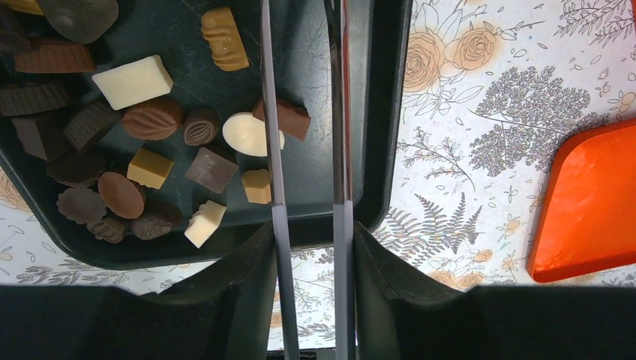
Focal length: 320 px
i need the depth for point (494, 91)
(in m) Maybe 0.227 m.
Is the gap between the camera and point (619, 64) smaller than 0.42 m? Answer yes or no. yes
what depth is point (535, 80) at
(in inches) Somewhere near 8.9 in.
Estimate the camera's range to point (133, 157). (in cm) Roughly 20.6 cm.
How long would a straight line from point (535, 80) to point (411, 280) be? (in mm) My estimate is 219 mm.
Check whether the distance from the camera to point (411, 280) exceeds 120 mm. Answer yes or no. no
